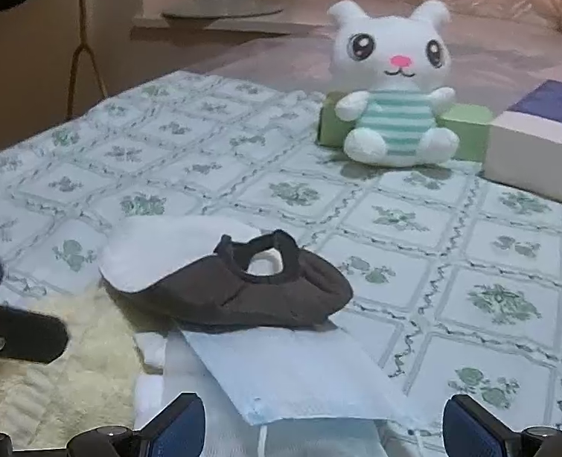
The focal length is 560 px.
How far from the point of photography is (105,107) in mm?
681

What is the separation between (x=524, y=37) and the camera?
148.7 centimetres

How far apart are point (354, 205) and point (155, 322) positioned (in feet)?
0.830

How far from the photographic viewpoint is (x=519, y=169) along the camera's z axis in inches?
19.98

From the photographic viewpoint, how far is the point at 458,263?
0.399m

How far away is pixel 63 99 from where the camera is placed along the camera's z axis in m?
1.602

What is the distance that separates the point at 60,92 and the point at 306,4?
34.06 inches

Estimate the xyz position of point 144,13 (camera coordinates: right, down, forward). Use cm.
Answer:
(-44.6, -69.6, 167.8)

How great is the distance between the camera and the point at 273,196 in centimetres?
49.1

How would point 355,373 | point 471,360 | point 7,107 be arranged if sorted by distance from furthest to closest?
point 7,107 → point 471,360 → point 355,373

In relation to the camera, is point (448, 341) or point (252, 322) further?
point (448, 341)

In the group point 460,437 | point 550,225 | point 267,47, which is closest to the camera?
point 460,437

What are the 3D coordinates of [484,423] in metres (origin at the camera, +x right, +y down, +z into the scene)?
(0.045, 0.043, 0.113)

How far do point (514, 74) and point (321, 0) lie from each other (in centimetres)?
114.0

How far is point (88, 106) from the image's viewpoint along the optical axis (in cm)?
171.0

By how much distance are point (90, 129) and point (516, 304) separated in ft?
1.647

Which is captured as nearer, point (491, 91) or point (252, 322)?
point (252, 322)

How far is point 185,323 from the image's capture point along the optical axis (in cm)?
26.1

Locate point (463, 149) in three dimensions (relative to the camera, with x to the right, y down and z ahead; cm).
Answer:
(19.4, -8.7, 57.2)

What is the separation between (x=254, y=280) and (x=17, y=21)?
1420 mm

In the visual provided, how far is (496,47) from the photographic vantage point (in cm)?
122.4

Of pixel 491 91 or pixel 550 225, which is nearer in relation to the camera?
pixel 550 225

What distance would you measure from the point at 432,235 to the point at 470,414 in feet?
1.071
